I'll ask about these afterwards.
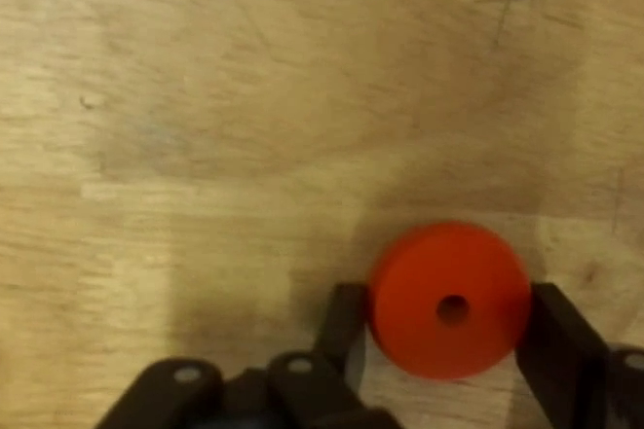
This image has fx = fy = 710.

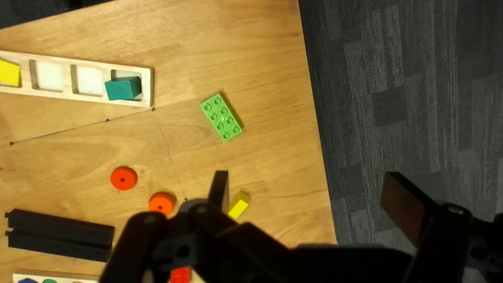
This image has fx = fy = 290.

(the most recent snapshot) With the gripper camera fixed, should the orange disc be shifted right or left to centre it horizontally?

right

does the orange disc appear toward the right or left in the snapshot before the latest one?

right

